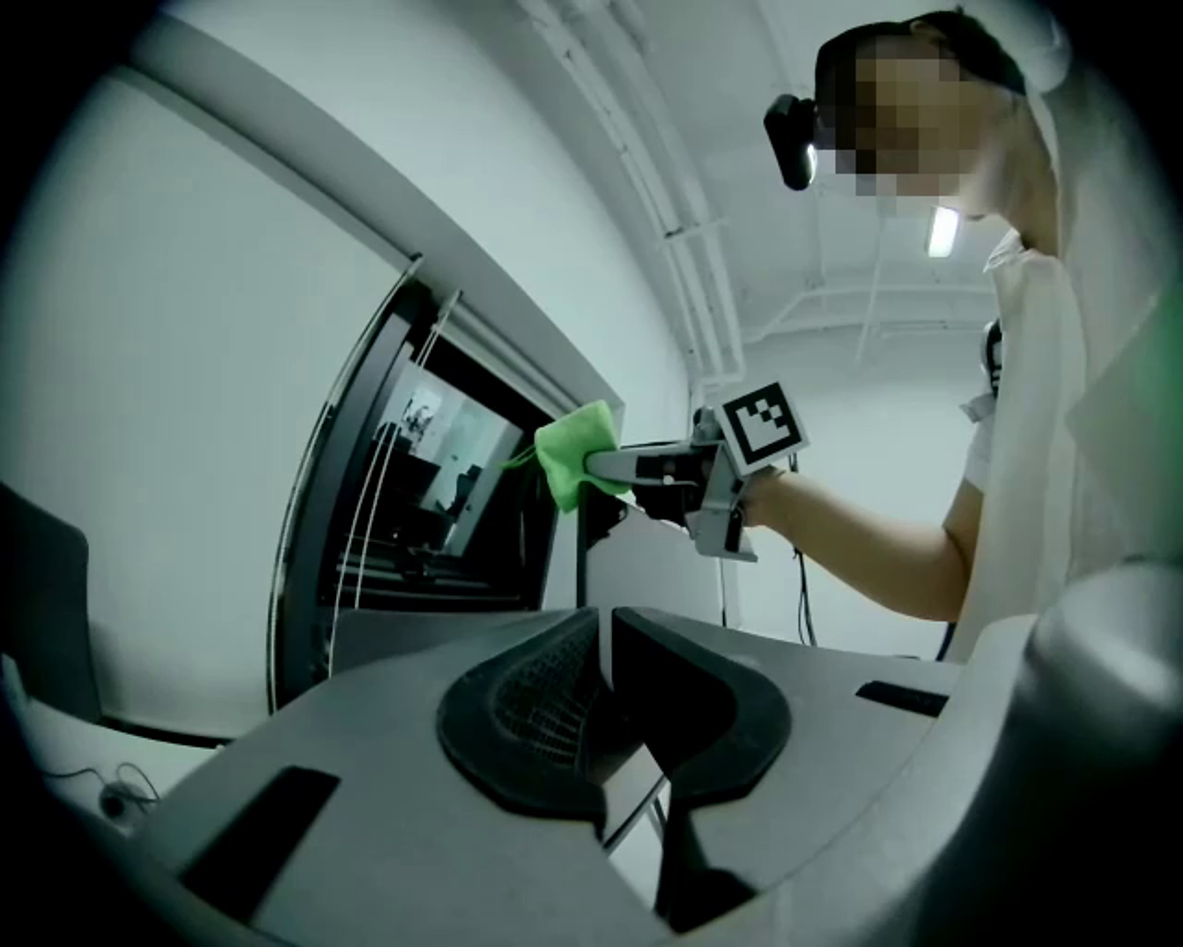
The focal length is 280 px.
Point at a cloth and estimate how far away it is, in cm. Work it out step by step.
Position in the image: (585, 431)
Opposite edges: (543, 470), (617, 445)
Apparent size = sqrt((617 - 543)^2 + (470 - 445)^2) = 78 px
Actual size ≈ 7.9 cm
Distance from the camera = focal length * actual size / apparent size = 280 * 7.9 / 78 = 28.4 cm
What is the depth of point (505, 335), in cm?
82.3
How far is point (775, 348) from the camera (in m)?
2.35
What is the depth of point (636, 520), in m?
0.33
